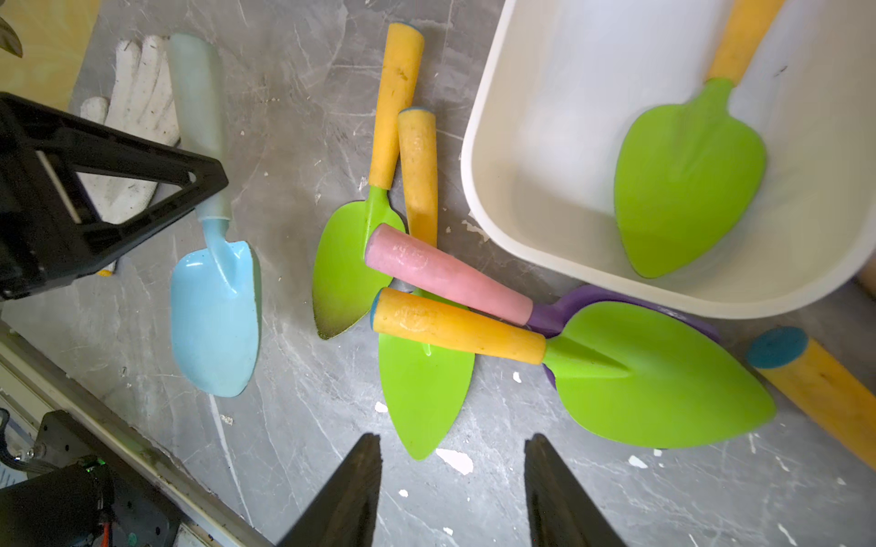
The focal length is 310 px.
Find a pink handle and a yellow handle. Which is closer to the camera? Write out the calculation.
Pink handle: pixel (399, 255), depth: about 17.0 cm
Yellow handle: pixel (403, 54), depth: about 20.5 cm
Comparison: 17.0 < 20.5
Closer: pink handle
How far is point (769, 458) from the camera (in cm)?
16.5
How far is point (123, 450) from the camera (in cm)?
28.8
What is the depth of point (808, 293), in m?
0.111
